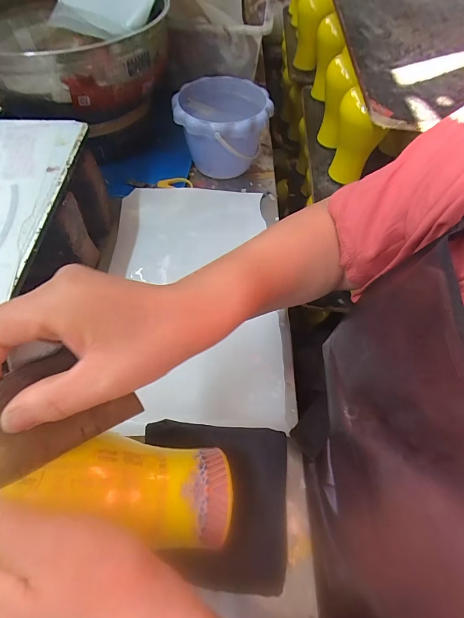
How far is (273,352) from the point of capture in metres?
0.405

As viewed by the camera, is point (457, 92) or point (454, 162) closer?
point (454, 162)

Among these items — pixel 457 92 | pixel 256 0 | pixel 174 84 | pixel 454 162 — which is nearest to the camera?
pixel 454 162

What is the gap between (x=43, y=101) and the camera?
0.439 m

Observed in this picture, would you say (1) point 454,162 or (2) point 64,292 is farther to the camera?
(1) point 454,162

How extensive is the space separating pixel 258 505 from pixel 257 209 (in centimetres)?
43.3

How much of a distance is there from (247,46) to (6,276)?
0.680 meters

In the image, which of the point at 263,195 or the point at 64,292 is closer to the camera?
the point at 64,292

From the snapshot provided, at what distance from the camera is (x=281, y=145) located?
132.4 centimetres

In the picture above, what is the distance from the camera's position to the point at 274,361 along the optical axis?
1.319 ft

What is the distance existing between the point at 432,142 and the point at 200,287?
7.79 inches

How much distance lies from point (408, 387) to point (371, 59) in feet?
1.850

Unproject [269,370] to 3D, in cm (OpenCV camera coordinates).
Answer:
(4.5, 7.4, 39.8)

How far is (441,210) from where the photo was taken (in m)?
0.220

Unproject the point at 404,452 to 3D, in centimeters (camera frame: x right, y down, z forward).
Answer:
(11.0, 9.1, 21.2)

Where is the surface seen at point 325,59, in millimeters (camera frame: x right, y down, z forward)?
(255, -683, 886)

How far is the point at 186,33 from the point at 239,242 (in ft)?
1.477

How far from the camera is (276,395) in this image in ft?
1.258

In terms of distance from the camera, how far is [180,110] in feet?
1.611

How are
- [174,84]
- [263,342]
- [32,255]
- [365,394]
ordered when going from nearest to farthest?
[365,394], [32,255], [263,342], [174,84]

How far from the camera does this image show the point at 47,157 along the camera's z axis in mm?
389

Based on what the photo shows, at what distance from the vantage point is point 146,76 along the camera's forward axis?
0.478m

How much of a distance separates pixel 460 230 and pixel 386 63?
488 millimetres
